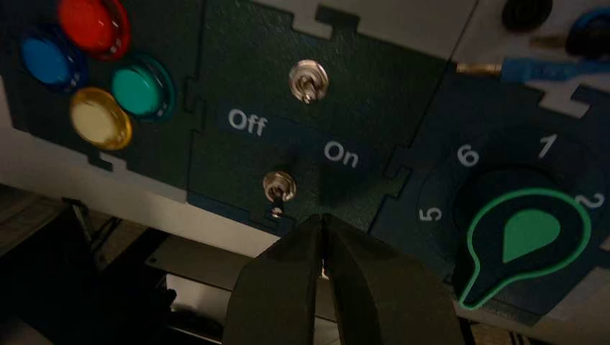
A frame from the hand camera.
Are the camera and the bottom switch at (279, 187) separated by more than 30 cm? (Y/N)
N
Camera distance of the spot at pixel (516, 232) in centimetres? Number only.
11.3
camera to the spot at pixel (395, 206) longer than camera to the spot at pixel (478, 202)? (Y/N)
Y
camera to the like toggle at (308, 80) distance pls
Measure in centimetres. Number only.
12.4
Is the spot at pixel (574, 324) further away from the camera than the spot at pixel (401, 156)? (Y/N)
Y
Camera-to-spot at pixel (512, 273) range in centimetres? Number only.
12.2
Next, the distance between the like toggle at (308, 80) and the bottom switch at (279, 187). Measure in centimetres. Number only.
5.2
